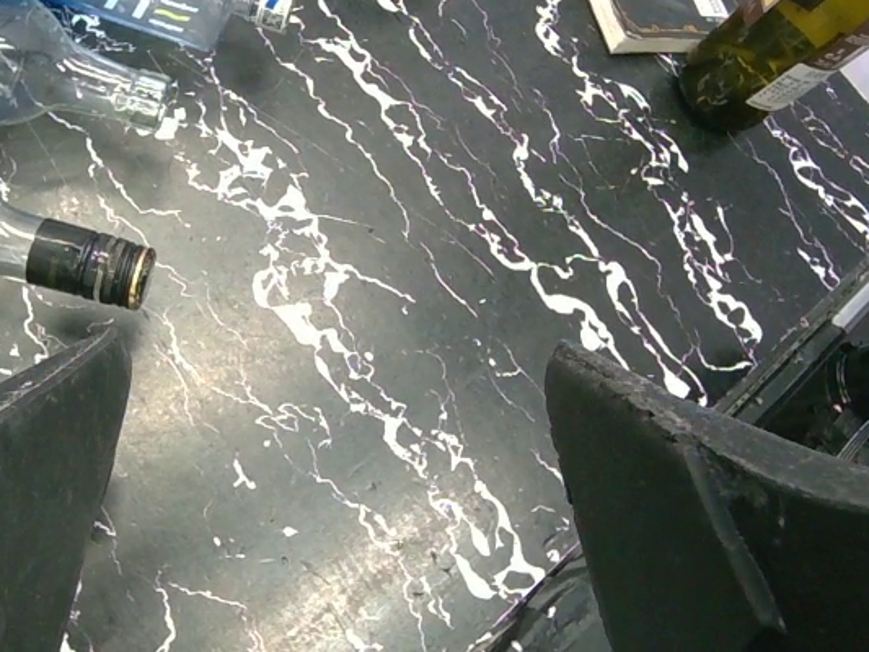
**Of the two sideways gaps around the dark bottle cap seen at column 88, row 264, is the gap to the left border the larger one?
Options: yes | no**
no

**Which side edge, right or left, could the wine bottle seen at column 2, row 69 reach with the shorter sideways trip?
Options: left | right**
left

